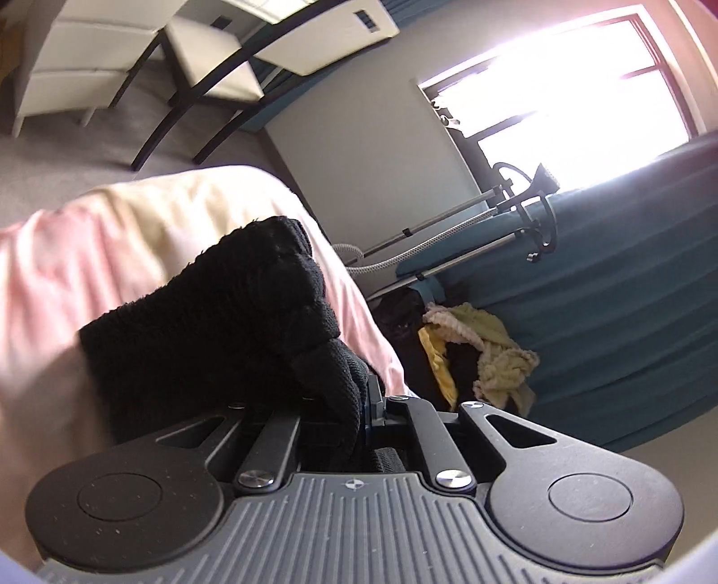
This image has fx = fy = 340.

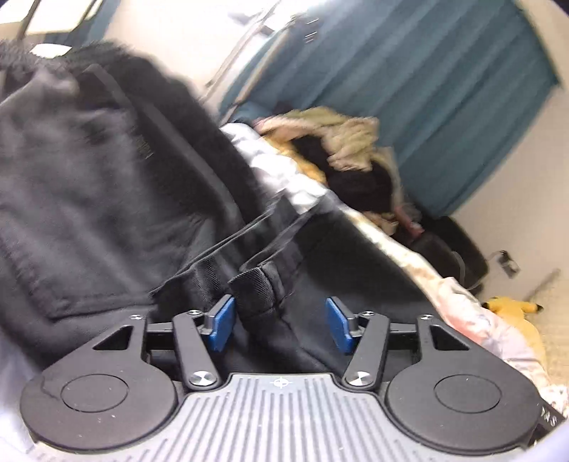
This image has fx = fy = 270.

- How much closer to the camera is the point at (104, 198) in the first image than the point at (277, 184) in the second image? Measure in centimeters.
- 13 centimeters
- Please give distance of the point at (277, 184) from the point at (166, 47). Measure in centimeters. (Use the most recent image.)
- about 136 centimeters
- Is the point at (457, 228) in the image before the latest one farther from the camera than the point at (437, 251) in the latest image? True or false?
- true
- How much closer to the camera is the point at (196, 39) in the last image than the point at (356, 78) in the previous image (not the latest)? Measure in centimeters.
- 25 centimeters
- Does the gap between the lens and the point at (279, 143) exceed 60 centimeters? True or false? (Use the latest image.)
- true
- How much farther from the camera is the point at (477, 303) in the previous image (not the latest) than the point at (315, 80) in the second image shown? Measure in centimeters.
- 19 centimeters
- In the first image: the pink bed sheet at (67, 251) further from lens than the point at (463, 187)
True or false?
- false
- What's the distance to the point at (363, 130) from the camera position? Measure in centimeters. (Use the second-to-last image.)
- about 142 centimeters
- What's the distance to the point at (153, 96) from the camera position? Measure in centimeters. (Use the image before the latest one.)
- about 102 centimeters
